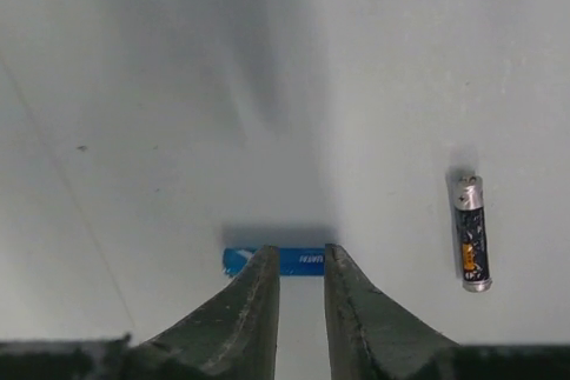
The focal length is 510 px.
[request] How much distance separates the camera from the dark battery seen at (470, 222)?
[reply] About 17.2 centimeters.
[request] How much do the fingers need to go left or right to get in line with the dark battery seen at (470, 222)?
[reply] 5.7 centimeters to the right.
[request] Checking: how far is the blue battery seen at (300, 260) from my camera right now?
[reply] About 18.4 centimeters.
